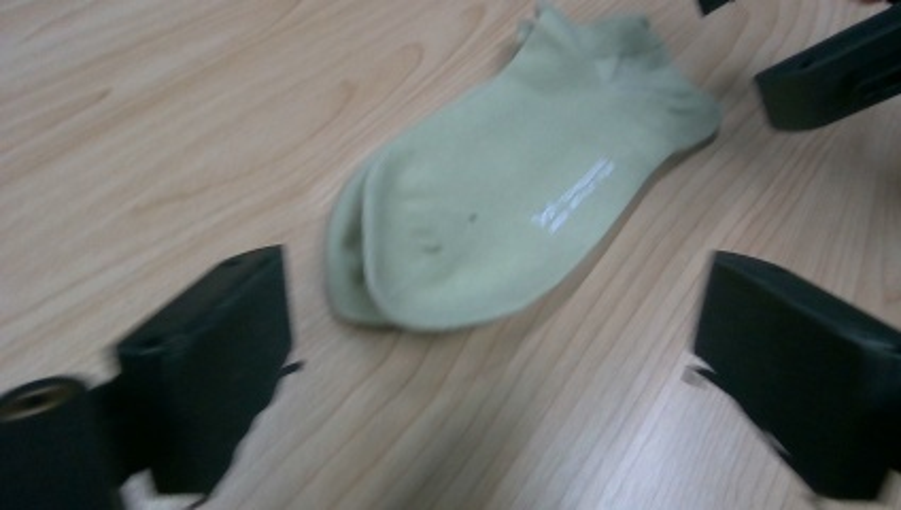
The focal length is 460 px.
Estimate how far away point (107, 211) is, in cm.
15.8
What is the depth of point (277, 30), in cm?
21.4
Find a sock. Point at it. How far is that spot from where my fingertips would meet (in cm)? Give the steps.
Where the fingertips would meet: at (492, 281), depth ≈ 11.2 cm
Sock: at (477, 207), depth ≈ 17.4 cm
Forward = object depth − fingertip depth = 17.4 − 11.2 = 6.2 cm
Right of the fingertips ≈ 0.0 cm
Down from the fingertips ≈ -2.4 cm
Straight-line distance = √(forward² + right² + down²) = √(6.2² + 0.0² + (-2.4)²) = 6.6 cm
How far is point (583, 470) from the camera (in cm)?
13.3
